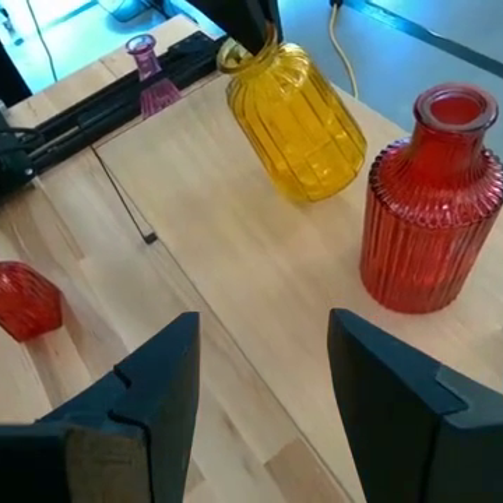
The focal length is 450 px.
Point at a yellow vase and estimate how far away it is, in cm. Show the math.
Pixel: (292, 116)
Edges: (248, 136), (331, 87)
Size in the image = sqrt((331 - 248)^2 + (136 - 87)^2) = 96 px
Actual size: about 5.7 cm
Depth = focal length * actual size / size in the image = 450 * 5.7 / 96 = 26.7 cm
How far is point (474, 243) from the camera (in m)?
0.213
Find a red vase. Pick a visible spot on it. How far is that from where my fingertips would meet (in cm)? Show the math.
Where the fingertips would meet: pixel (266, 328), depth: about 10.9 cm
Red vase: pixel (439, 183), depth: about 19.2 cm
Ahead = object depth - fingertip depth = 19.2 - 10.9 = 8.3 cm
Right of the fingertips: about 8.1 cm
Down from the fingertips: about -4.7 cm
Total distance = sqrt(ahead^2 + right^2 + down^2) = sqrt(8.3^2 + 8.1^2 + (-4.7)^2) = 12.5 cm
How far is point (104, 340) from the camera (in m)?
0.460
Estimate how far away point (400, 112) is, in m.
1.733
